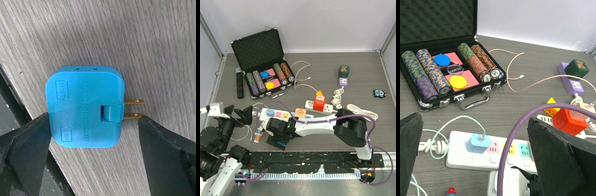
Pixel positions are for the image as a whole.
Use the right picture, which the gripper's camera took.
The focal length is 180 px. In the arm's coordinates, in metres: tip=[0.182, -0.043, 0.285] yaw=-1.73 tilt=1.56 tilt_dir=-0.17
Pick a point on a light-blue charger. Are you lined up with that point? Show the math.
Light-blue charger: pixel (479, 143)
Going straight down, the gripper lands at: (439, 190)
Error right in the picture ≈ 0.064 m
Error up in the picture ≈ 0.078 m
Picture right, in the arm's axes = (cos(yaw), sin(yaw)) = (cos(-1.73), sin(-1.73)) = (-0.159, -0.987)
Picture up, in the arm's axes = (-sin(yaw), cos(yaw)) = (0.987, -0.159)
Move = error right * picture right + error up * picture up = 0.064 * (-0.159, -0.987) + 0.078 * (0.987, -0.159) = (0.067, -0.076) m
Goal = tip + move = (0.182, -0.043) + (0.067, -0.076) = (0.249, -0.119) m
Distance to move = sqrt(0.067^2 + (-0.076)^2) = 0.101 m
Lined up (within 0.02 m)? 0.101 >= 0.02, so no
